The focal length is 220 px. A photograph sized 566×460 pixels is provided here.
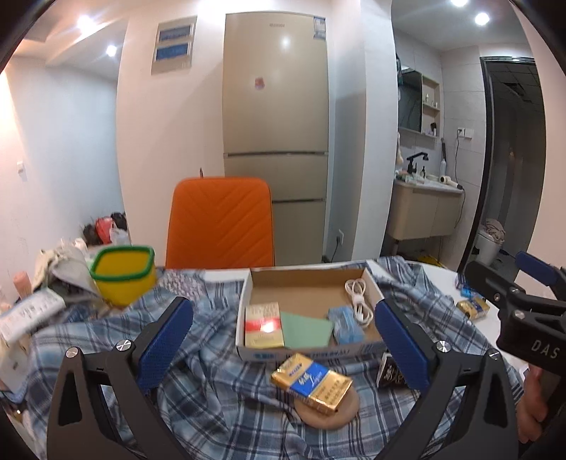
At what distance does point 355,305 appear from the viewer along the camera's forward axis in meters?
0.365

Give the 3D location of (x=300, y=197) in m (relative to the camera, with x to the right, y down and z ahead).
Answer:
(0.093, -0.198, 1.094)

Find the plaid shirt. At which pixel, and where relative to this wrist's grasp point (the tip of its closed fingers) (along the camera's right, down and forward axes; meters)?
(219, 357), offset (-0.092, 0.145, 0.146)

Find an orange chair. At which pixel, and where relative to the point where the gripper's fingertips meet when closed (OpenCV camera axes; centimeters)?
(221, 221), offset (-18.9, -8.0, 53.4)

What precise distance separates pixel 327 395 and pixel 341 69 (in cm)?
171.4

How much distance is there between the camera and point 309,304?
38.3 centimetres

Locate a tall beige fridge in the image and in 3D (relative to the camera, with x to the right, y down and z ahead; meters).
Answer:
(276, 134), at (-0.026, -0.476, 0.946)

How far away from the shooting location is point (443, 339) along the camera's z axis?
0.269 m

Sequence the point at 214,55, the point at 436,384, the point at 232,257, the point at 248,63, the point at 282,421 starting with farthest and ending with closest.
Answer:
the point at 214,55
the point at 248,63
the point at 232,257
the point at 282,421
the point at 436,384

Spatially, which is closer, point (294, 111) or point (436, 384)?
point (436, 384)

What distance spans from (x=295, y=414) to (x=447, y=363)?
0.721ft

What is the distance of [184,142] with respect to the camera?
4.300ft

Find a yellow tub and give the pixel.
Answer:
[124, 274]

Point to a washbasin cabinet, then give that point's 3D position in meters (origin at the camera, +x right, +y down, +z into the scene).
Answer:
(423, 212), at (1.022, -0.169, 1.328)

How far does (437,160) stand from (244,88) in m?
1.887

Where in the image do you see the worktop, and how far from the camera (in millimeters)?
(439,274), 463 millimeters

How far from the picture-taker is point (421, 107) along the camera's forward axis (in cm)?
135.2

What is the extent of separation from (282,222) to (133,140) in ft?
4.166

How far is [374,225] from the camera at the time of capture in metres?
1.321

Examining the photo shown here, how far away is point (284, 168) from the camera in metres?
1.020

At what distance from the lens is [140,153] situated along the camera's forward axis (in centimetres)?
127.1

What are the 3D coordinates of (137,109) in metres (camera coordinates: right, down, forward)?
(-1.062, -0.926, 1.127)
